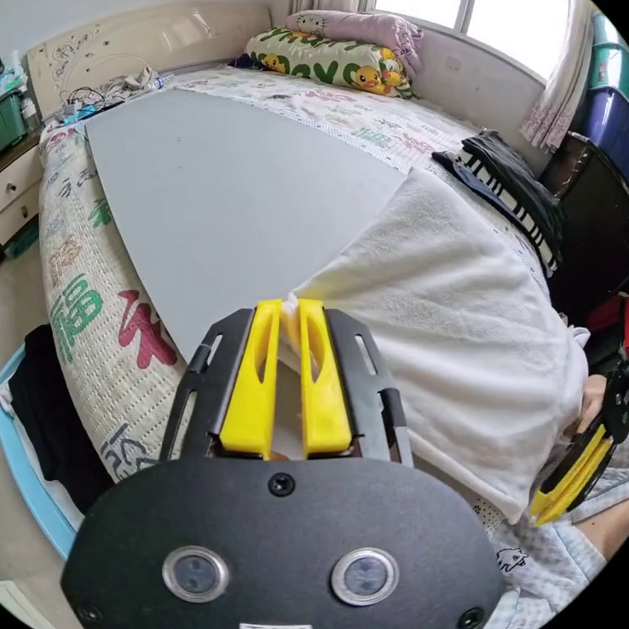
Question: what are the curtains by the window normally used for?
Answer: blocking light and giving privacy

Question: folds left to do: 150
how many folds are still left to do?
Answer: there are 150 folds left to do.

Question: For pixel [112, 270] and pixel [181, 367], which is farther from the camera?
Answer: pixel [112, 270]

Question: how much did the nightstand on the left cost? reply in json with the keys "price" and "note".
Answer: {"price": null, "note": "can't tell the price from a photo"}

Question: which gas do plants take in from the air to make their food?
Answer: plants take in carbon dioxide to make their food.

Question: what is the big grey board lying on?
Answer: the grey board is lying on the bed.

